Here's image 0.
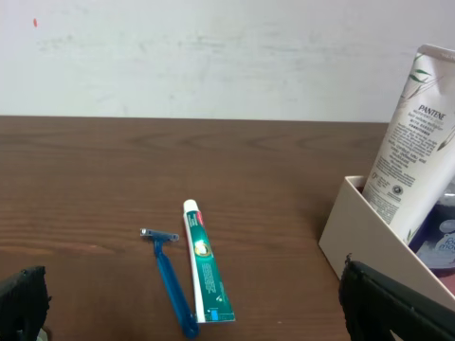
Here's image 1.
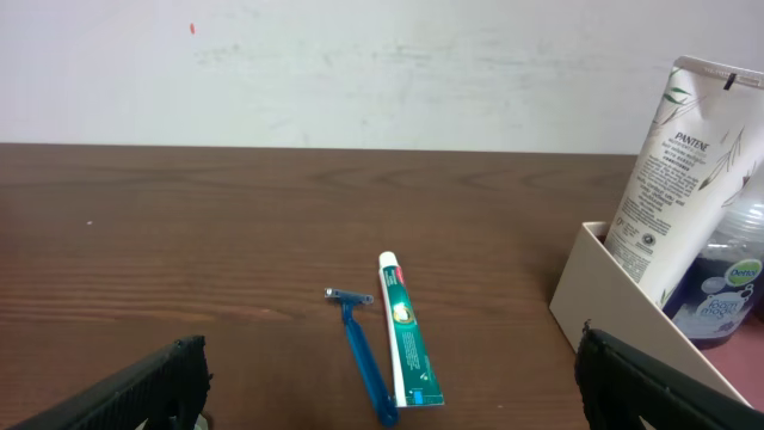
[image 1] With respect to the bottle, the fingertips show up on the left side of the frame.
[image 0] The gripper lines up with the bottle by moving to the right.
